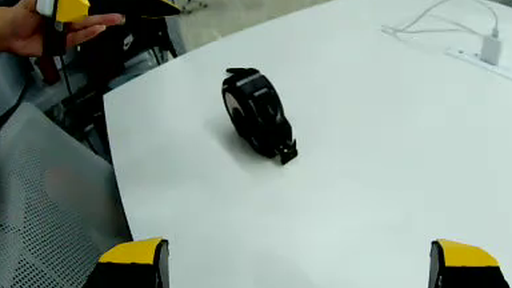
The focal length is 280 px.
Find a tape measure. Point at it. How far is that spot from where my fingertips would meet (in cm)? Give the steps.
Where the fingertips would meet: at (308, 232), depth ≈ 12.5 cm
Tape measure: at (258, 114), depth ≈ 29.1 cm
Ahead = object depth − fingertip depth = 29.1 − 12.5 = 16.6 cm
Right of the fingertips ≈ -4.7 cm
Down from the fingertips ≈ -5.0 cm
Distance = √(ahead² + right² + down²) = √(16.6² + (-4.7)² + (-5.0)²) = 18.0 cm
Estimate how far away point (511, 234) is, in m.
0.190
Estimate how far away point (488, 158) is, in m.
0.271
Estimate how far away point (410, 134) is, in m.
0.321
